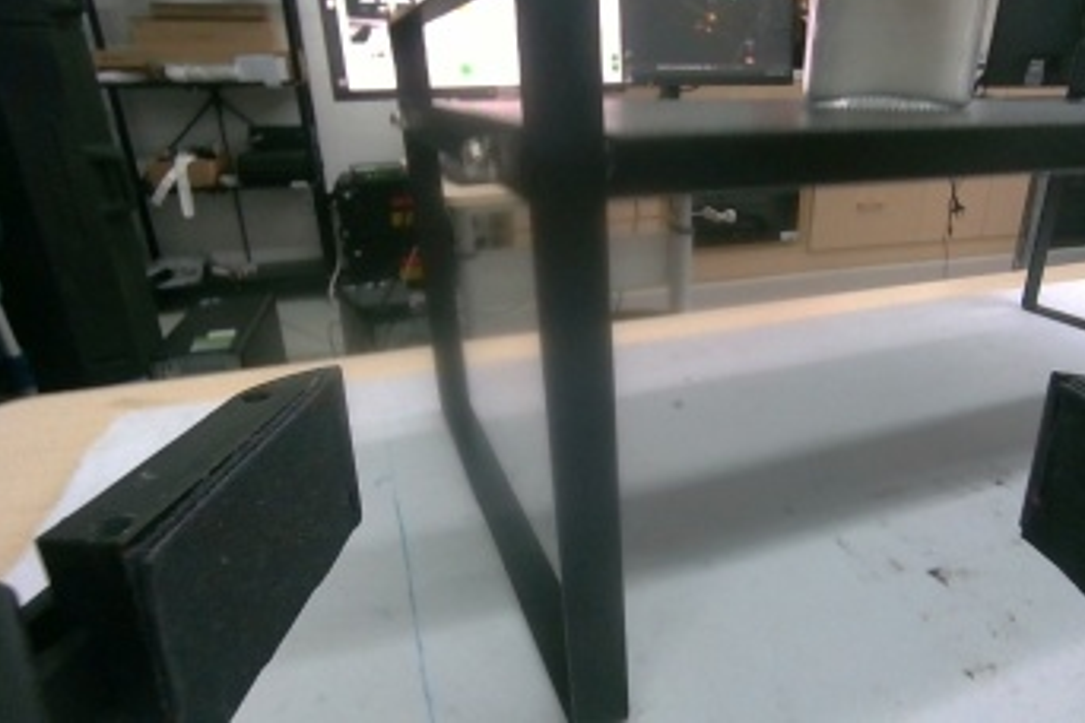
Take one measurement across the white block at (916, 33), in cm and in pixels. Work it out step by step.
Actual span ≈ 5.7 cm
Endpoints: (813, 33), (985, 33)
Apparent span = 985 - 813 = 172 px
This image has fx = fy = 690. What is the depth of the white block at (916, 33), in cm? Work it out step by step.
Distance from the camera = focal length × actual span / apparent span = 690 × 5.7 / 172 = 22.9 cm
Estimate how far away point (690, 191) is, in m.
0.139
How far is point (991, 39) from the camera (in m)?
1.664
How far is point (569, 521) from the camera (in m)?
0.148
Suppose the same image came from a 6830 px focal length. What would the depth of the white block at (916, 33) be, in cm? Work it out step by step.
Distance from the camera = focal length × actual span / apparent span = 6830 × 5.7 / 172 = 226.3 cm
